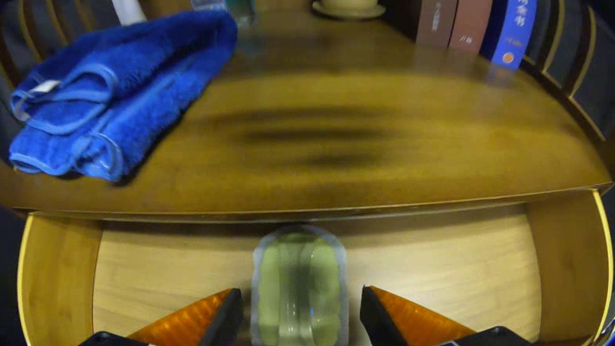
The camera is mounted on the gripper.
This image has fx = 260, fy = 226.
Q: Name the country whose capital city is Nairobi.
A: Kenya
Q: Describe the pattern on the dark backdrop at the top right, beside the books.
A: Light and dark stripes
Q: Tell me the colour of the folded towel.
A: The folded towel is bright blue.
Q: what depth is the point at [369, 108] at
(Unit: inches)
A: 5.5 inches, roughly.
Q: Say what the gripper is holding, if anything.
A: Nothing; the jaws are open
